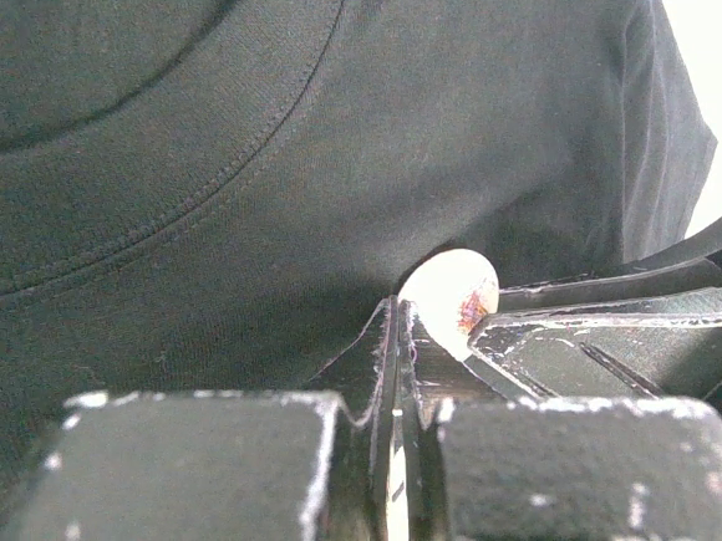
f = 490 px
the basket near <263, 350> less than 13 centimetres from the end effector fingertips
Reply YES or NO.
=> no basket in this image
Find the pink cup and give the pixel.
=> not in frame
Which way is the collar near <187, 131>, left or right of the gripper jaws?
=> left
